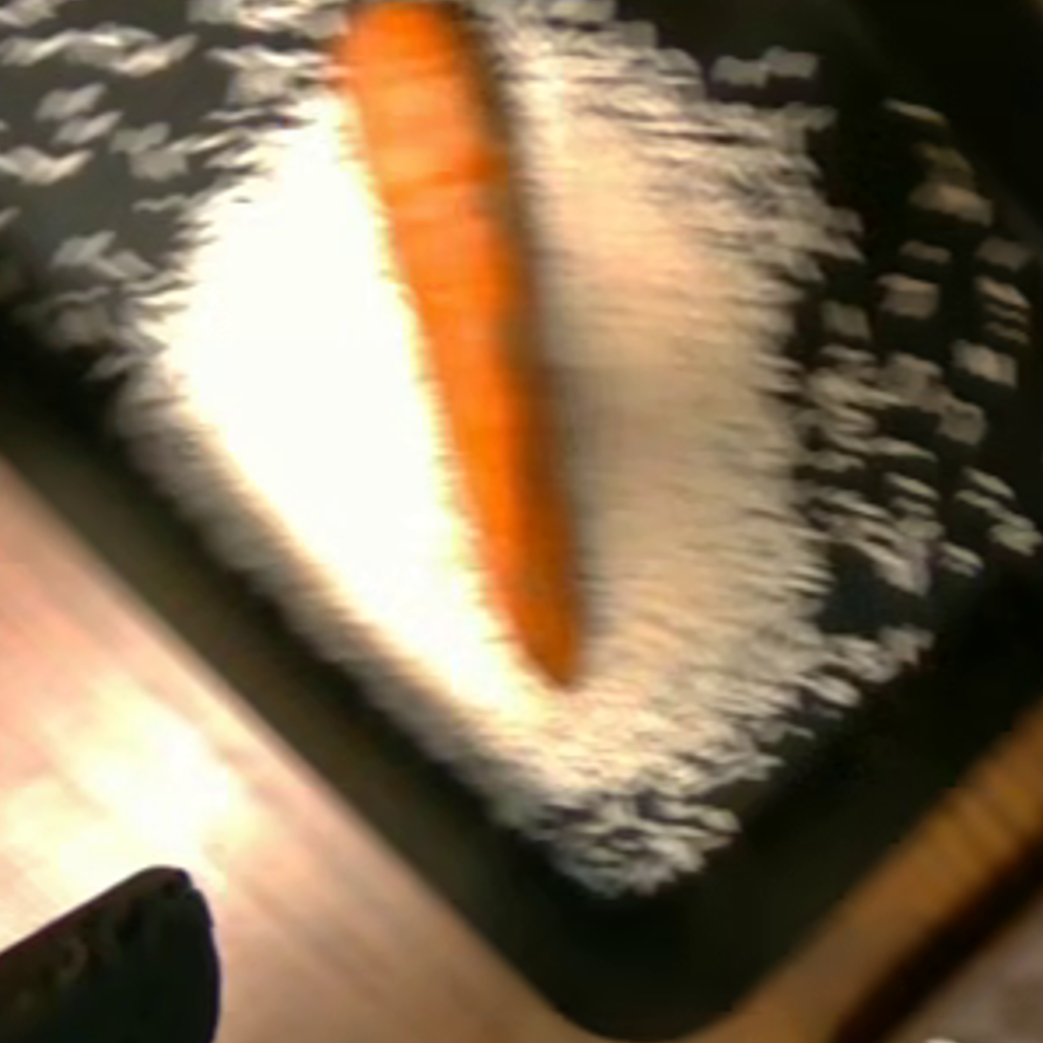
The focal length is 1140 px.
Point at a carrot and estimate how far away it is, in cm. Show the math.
Location: (421, 103)
Endpoints: (395, 1), (573, 678)
Size in the image = √((573 − 395)² + (678 − 1)²) = 700 px
True size ≈ 12.7 cm
Distance from the camera = focal length × true size / size in the image = 1140 × 12.7 / 700 = 20.7 cm
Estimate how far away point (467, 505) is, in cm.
21.5
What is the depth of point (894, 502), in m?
0.243
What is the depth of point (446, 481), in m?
0.226
